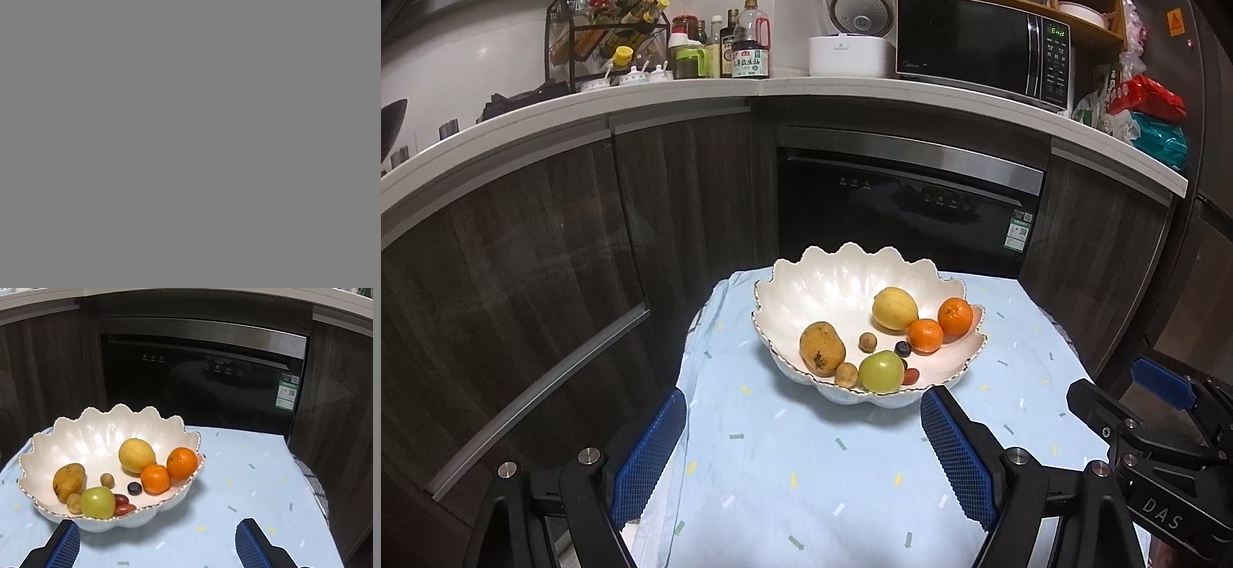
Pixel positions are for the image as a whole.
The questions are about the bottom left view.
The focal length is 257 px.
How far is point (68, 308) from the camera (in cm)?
63.0
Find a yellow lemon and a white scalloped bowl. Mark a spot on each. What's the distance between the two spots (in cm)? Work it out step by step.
Yellow lemon: at (137, 455), depth ~ 38.4 cm
White scalloped bowl: at (91, 437), depth ~ 46.4 cm
Difference across the image ~ 9.7 cm
Depth difference = 46.4 - 38.4 = 8.0 cm
Straight-line distance = sqrt(difference across the image**2 + depth difference**2) = sqrt(9.7**2 + 8.0**2) = 12.6 cm
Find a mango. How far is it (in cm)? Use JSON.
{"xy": [69, 482], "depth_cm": 34.8}
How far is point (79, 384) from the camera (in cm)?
77.4
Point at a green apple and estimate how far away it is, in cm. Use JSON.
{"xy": [97, 502], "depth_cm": 31.2}
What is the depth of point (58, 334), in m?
0.64
